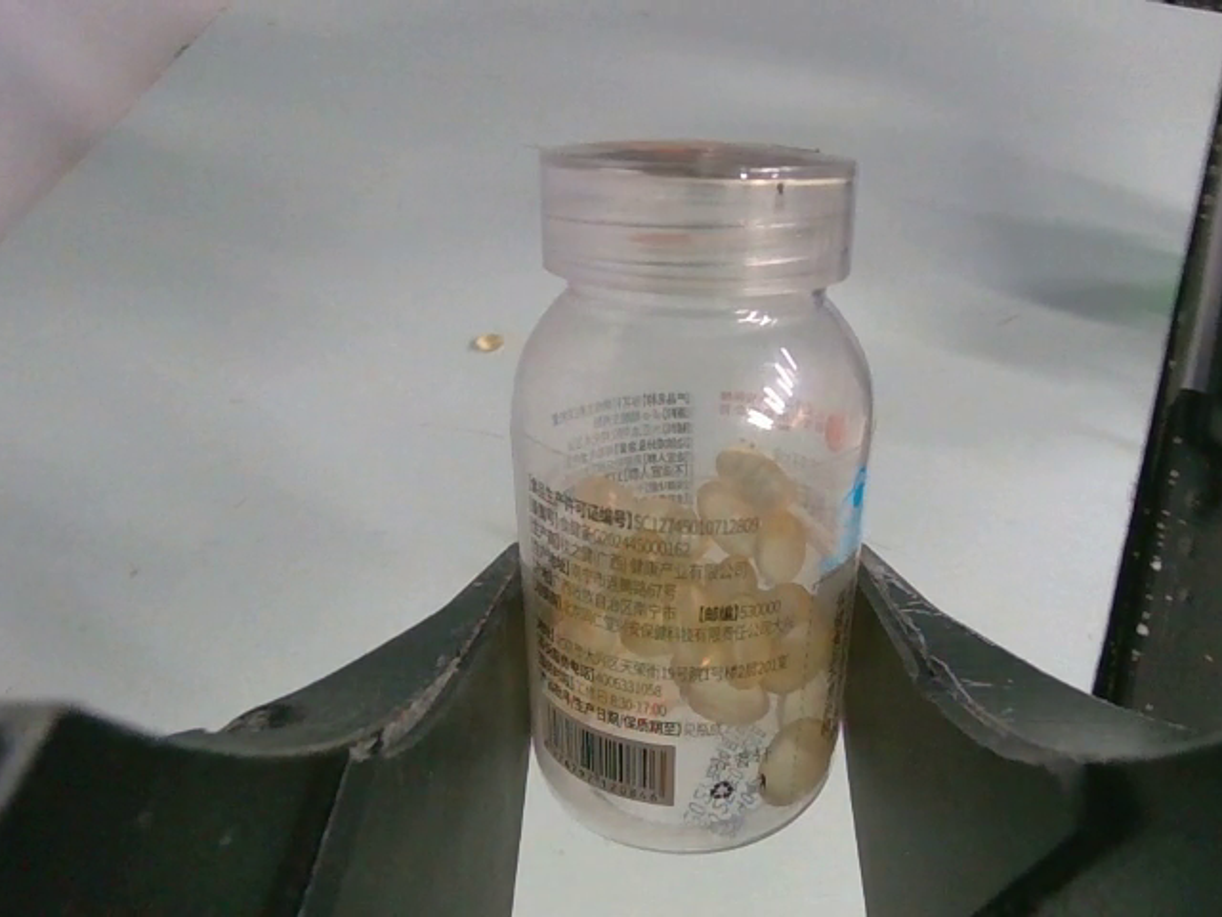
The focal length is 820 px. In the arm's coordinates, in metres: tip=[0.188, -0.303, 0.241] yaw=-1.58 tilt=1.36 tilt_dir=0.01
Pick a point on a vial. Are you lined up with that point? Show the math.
Vial: at (694, 377)
Where the gripper would land if lowered vertically: (699, 564)
Offset right in the picture ≈ 0.006 m
Offset up in the picture ≈ 0.000 m
Picture right, in the arm's axes = (cos(yaw), sin(yaw)) = (cos(-1.58), sin(-1.58)) = (-0.009, -1.000)
Picture up, in the arm's axes = (-sin(yaw), cos(yaw)) = (1.000, -0.009)
Move = offset right × picture right + offset up × picture up = 0.006 × (-0.009, -1.000) + 0.000 × (1.000, -0.009) = (0.000, -0.006) m
New position = tip + move = (0.188, -0.303) + (0.000, -0.006) = (0.188, -0.309) m
Length of the move = √(0.000² + (-0.006)²) = 0.006 m
Lined up (within 0.02 m)? 0.006 < 0.02, so yes
